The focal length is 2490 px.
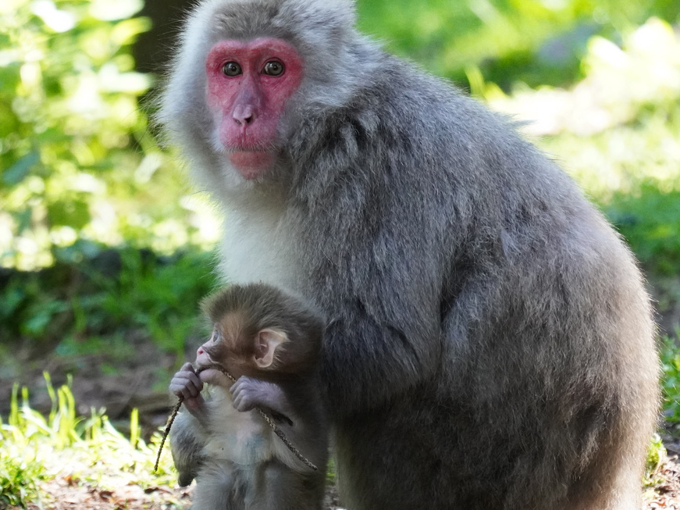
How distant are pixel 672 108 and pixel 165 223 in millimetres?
3170

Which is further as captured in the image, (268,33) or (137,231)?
(137,231)

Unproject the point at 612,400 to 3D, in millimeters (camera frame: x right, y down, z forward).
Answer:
(768, 409, 7007)

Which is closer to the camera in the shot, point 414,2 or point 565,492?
point 565,492

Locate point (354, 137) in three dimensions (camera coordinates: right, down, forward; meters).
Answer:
(0.04, -0.34, 7.11)

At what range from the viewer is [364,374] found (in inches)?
263

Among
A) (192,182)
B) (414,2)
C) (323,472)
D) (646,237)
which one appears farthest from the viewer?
(414,2)

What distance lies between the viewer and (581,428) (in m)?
7.01

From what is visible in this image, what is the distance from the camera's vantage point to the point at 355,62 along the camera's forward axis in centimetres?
746

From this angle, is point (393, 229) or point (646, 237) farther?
point (646, 237)

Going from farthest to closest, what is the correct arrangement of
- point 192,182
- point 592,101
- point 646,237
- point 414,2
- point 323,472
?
point 414,2, point 592,101, point 646,237, point 192,182, point 323,472

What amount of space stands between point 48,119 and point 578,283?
6932 mm

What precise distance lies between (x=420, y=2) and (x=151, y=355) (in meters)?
9.14

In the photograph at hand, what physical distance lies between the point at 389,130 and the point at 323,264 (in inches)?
19.2

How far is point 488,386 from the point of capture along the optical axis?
687 cm

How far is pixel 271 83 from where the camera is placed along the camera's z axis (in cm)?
733

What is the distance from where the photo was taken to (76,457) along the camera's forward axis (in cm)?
879

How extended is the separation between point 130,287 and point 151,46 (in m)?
2.42

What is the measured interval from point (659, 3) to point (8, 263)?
21.1 feet

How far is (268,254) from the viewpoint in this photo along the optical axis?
24.1 feet

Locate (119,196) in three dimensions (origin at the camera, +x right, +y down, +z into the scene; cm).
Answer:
(-130, -34, 1458)

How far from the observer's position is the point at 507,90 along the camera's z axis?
54.3ft

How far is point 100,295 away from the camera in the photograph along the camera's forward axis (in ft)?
40.0
